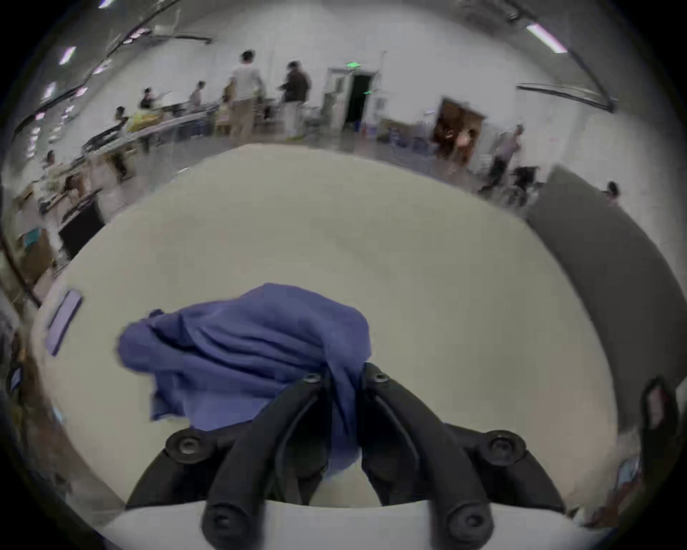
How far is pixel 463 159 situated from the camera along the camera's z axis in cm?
564.2

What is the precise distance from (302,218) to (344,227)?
110 millimetres

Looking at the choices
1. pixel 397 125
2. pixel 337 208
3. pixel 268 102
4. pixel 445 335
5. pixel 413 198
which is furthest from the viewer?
pixel 397 125

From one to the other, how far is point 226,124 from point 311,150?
4414mm

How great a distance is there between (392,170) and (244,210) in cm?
82.3

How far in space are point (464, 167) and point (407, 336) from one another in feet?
25.020

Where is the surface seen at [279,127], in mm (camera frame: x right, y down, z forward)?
(-1664, -3843, 4210)

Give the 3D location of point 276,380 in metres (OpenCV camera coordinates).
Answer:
(-0.088, 0.135, 0.233)

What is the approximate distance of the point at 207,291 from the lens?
30.6 centimetres

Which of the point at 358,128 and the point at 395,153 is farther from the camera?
the point at 358,128

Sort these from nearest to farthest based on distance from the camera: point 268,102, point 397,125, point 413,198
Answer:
point 413,198
point 268,102
point 397,125

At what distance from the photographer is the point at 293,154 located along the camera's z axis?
93.1cm

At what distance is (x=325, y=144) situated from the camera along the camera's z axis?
3.583m

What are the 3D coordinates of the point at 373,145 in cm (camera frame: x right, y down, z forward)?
(72.9, -327.0, 439.7)

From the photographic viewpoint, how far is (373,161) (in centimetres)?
104.4

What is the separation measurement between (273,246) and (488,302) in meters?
0.514

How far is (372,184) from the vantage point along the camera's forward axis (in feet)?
2.480

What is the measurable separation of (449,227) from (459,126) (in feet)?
24.201

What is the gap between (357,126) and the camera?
18.006 ft

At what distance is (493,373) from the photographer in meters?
0.284

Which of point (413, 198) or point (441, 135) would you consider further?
point (441, 135)

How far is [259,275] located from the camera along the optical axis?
353 mm

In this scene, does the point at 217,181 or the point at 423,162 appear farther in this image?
the point at 423,162
